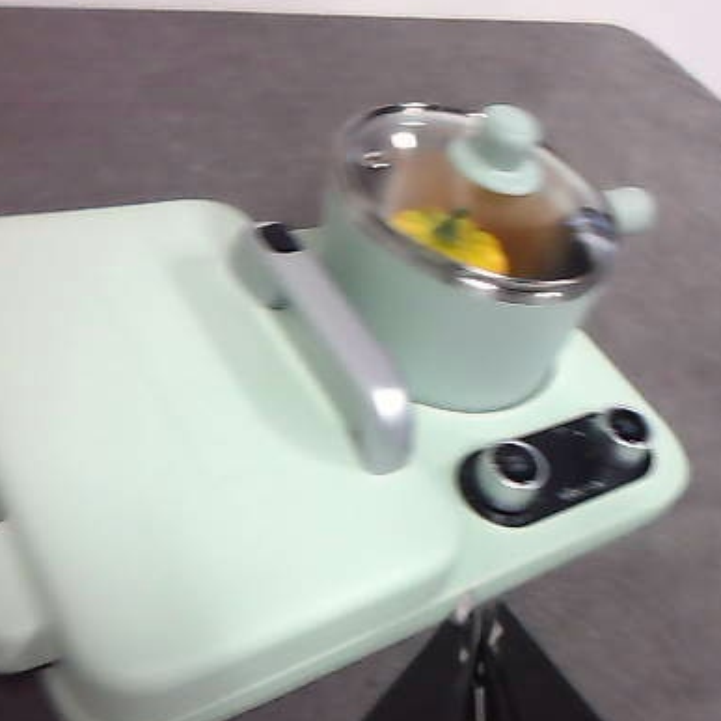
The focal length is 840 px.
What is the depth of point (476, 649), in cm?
10.6
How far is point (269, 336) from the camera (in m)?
0.405
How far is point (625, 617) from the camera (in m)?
0.479
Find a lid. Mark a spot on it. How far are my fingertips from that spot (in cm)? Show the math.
Where the fingertips would meet: at (486, 634), depth: about 12.3 cm
Lid: at (462, 189), depth: about 44.1 cm
Ahead = object depth - fingertip depth = 44.1 - 12.3 = 31.8 cm
Right of the fingertips: about -1.0 cm
Down from the fingertips: about -15.6 cm
Straight-line distance = sqrt(ahead^2 + right^2 + down^2) = sqrt(31.8^2 + (-1.0)^2 + (-15.6)^2) = 35.4 cm
